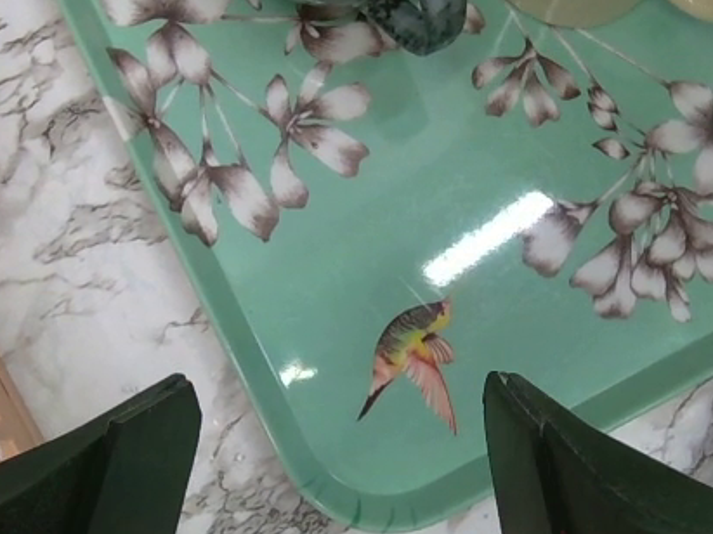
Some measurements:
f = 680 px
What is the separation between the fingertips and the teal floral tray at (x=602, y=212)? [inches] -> 7.0 inches
